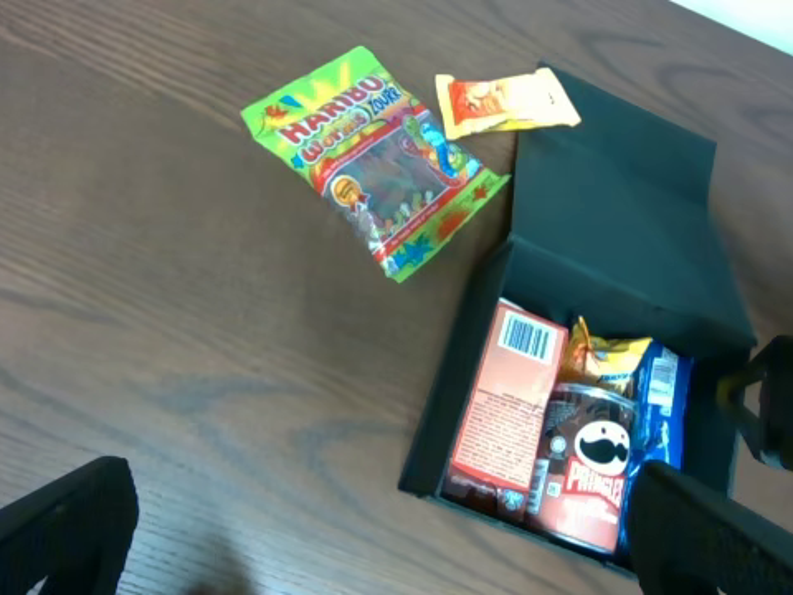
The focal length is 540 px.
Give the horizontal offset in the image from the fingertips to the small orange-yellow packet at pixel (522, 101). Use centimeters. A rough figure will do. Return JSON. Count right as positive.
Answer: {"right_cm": 13}
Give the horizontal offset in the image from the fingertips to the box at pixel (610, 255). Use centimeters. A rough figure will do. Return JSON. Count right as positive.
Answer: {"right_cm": 17}
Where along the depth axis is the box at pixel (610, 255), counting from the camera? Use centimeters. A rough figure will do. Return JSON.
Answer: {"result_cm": 39}
